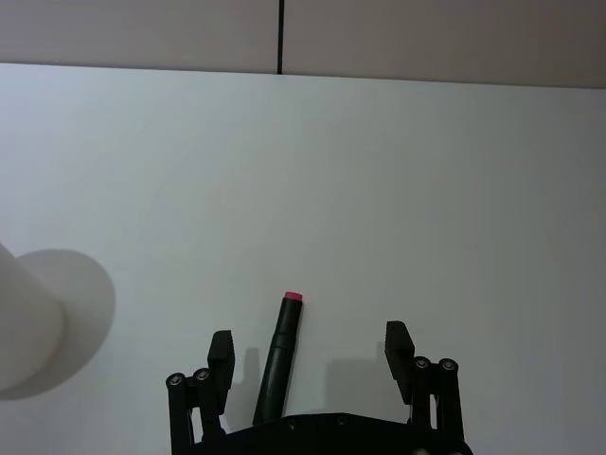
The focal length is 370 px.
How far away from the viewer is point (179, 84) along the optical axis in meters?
0.348

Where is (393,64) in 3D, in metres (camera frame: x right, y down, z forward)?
(0.089, -0.158, 0.360)

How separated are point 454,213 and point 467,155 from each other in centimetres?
6.6

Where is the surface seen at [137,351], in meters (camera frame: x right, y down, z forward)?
(-0.107, 0.081, 0.243)

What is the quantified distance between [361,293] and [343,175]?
103 mm

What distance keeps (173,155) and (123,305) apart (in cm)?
12.8

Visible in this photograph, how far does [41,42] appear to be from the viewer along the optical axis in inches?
12.83

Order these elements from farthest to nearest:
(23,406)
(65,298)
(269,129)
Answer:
(269,129)
(65,298)
(23,406)

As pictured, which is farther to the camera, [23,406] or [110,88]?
[110,88]

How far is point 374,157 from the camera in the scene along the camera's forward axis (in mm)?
331

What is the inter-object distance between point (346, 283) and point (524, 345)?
142mm

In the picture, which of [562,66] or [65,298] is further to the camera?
[562,66]

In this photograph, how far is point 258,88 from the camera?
0.354 metres

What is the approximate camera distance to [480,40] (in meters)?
0.339

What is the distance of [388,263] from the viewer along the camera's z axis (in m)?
0.290

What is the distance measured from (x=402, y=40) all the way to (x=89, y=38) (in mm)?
278

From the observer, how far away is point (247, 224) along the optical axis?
0.291 m

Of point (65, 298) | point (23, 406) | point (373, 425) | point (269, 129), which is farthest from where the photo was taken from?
point (269, 129)

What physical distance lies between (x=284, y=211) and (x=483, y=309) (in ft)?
0.560

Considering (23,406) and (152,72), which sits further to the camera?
(152,72)

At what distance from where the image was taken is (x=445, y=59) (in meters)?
0.356

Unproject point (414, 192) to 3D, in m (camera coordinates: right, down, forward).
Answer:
(0.097, -0.030, 0.320)

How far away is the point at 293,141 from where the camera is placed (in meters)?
0.330
